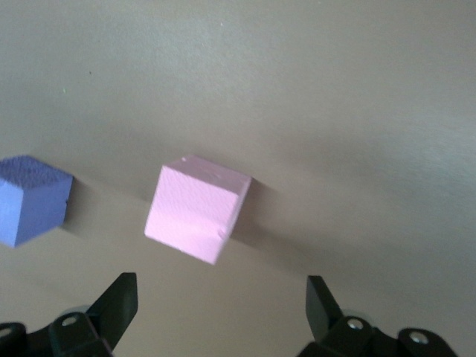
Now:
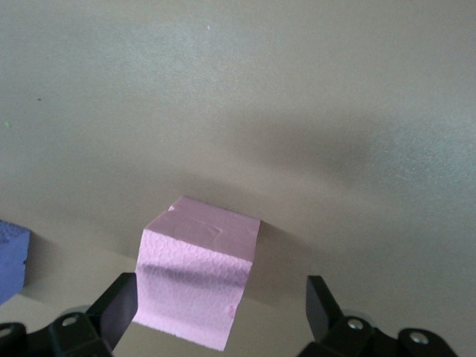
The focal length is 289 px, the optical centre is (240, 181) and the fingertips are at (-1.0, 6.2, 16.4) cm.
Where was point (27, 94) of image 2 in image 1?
[82, 68]
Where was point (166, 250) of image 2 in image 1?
[177, 181]
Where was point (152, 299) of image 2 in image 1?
[163, 219]
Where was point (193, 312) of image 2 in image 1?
[192, 232]
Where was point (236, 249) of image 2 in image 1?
[228, 187]
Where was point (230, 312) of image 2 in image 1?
[219, 233]
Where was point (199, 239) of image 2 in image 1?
[202, 177]
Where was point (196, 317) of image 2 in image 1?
[195, 235]
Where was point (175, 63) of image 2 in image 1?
[195, 50]
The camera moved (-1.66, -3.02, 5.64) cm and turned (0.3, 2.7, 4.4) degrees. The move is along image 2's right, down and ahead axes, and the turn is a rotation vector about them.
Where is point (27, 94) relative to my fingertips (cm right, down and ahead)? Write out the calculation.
Same point in image 1: (82, 68)
Lens distortion: small
With the camera's turn undone = (82, 68) rotated by (-0.3, -2.7, -4.4) degrees = (56, 80)
Disparity in x = 56 - 27 = 29 px
Pixels from centre = 56 - 240 = -184 px
Depth = (focal length × move right - pixels from centre × move ahead) / disparity = (289 × (-1.66) - (-184) × 5.64) / 29 = (-479.74 - (-1037.76)) / 29 = 558.02 / 29 = 19.2 cm
Right of the camera ≈ -14.3 cm
Down from the camera ≈ -5.9 cm
Offset = (right, down, depth) - fingertips = (-14.3, -5.9, 19.2) - (-1.0, 6.2, 16.4) = (-13.3, -12.1, 2.8) cm
If I closed now, would that point be between the fingertips? no
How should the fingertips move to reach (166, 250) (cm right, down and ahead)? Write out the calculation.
Same point in image 1: (177, 181)
Lens distortion: small
With the camera's turn undone = (177, 181) rotated by (-0.3, -2.7, -4.4) degrees = (163, 188)
Disparity in y = 188 - 250 = -62 px
Pixels from centre = 188 - 181 = 7 px
Depth = (focal length × move down - pixels from centre × move ahead) / disparity = (289 × (-3.02) - 7 × 5.64) / (-62) = (-872.78 - 39.48) / (-62) = -912.26 / (-62) = 14.7 cm
Right of the camera = (x - centre x) × depth / focal length = (166 - 240) × 14.7 / 289 = -3.8 cm
Down from the camera = (y - centre y) × depth / focal length = (250 - 181) × 14.7 / 289 = 3.5 cm
Offset = (right, down, depth) - fingertips = (-3.8, 3.5, 14.7) - (-1.0, 6.2, 16.4) = (-2.8, -2.7, -1.7) cm
If I closed now, would that point be between the fingertips? no
